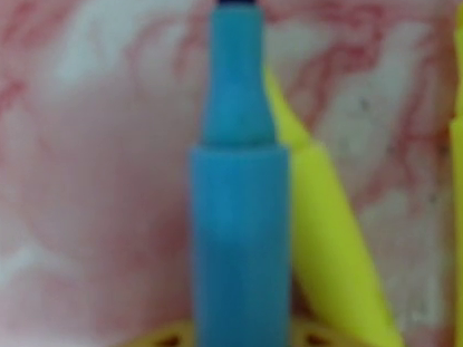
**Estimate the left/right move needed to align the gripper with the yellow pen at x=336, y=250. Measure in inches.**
That's 0.5 inches to the right.

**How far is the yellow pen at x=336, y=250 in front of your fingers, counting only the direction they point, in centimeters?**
It's 0.6 centimeters.

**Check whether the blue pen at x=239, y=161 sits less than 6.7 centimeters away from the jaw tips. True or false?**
True.

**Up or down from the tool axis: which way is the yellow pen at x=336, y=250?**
Move the gripper up.

